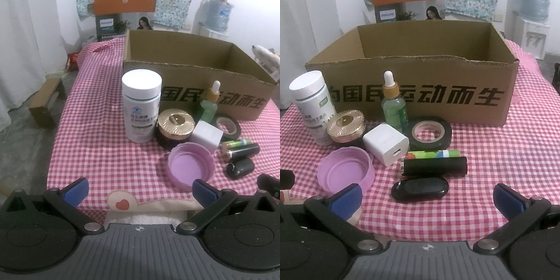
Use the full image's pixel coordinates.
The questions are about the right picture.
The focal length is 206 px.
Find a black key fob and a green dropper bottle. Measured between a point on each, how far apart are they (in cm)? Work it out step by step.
Black key fob: pixel (420, 189), depth ~ 21.1 cm
Green dropper bottle: pixel (394, 106), depth ~ 25.6 cm
Difference across the image ~ 10.1 cm
Depth difference = 25.6 - 21.1 = 4.5 cm
Total distance = sqrt(difference across the image**2 + depth difference**2) = sqrt(10.1**2 + 4.5**2) = 11.1 cm
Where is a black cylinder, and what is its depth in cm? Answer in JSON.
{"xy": [435, 166], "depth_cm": 22.8}
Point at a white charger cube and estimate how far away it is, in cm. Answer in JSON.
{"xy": [386, 145], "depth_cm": 24.1}
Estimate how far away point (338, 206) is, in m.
0.094
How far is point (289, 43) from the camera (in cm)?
100.3
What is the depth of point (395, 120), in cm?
26.8
